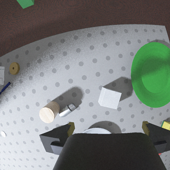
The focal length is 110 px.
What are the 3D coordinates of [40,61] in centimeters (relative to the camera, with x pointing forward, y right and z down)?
(25.0, -11.5, -5.8)

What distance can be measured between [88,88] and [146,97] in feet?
0.514

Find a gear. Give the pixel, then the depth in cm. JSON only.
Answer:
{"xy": [14, 68], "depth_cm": 23.9}

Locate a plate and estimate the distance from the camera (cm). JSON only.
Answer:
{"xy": [155, 75], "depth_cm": 25.4}

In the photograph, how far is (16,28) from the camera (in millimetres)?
973

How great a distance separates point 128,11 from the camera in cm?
98.3

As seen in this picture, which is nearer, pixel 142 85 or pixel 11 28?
pixel 142 85

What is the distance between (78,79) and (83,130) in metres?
0.132

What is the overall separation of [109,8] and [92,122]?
4.049 feet

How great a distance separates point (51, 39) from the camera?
246 mm

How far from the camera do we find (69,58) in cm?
25.1

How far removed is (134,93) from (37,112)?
26.4cm

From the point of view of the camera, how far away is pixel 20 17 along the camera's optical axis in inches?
37.92

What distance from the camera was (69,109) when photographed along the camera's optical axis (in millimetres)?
244

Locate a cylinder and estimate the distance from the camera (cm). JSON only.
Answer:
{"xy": [49, 112], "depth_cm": 20.3}

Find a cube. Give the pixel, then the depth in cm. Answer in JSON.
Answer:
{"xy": [109, 98], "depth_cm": 22.1}

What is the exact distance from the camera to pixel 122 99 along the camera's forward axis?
0.261 m

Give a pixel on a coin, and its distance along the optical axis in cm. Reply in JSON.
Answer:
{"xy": [3, 134], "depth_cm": 25.9}

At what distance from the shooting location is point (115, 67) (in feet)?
0.836

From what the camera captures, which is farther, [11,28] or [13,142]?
[11,28]

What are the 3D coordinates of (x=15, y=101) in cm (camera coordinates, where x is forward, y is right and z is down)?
(25.5, -19.9, 4.3)

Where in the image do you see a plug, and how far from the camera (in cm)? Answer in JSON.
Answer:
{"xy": [67, 110], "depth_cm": 24.0}
